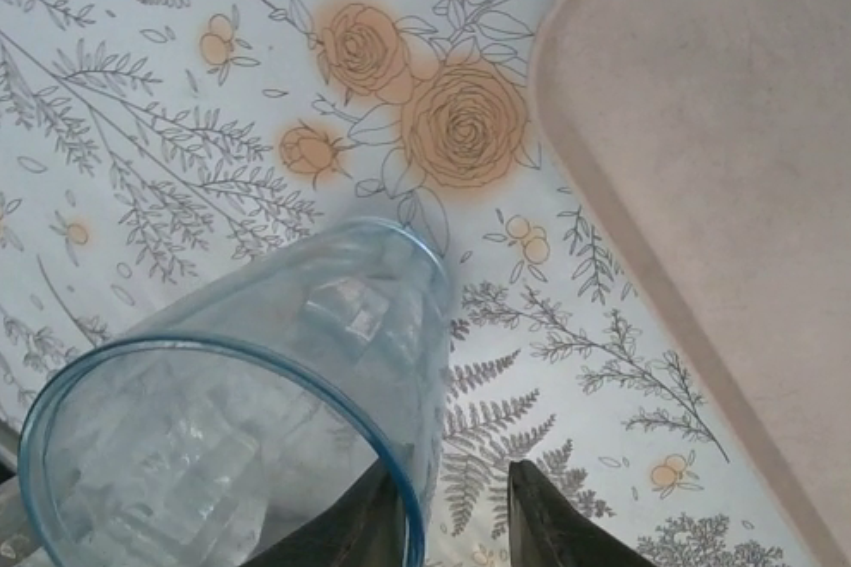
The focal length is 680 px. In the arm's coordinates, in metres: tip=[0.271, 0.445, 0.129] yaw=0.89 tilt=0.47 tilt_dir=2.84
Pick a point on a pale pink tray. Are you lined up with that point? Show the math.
Pale pink tray: at (783, 145)
Where the gripper would land: (518, 309)
Offset right in the image ≈ 0.081 m
Offset up in the image ≈ 0.060 m
Image right, in the arm's axes = (cos(yaw), sin(yaw)) = (cos(0.89), sin(0.89)) = (0.629, 0.777)
Image up, in the arm's axes = (-sin(yaw), cos(yaw)) = (-0.777, 0.629)
Move = offset right · image right + offset up · image up = 0.081 · (0.629, 0.777) + 0.060 · (-0.777, 0.629) = (0.004, 0.101) m
Goal = tip + move = (0.271, 0.445) + (0.004, 0.101) = (0.275, 0.546) m
Length of the move = √(0.004² + 0.101²) = 0.101 m
Lined up (within 0.02 m)? 0.101 ≥ 0.02, so no
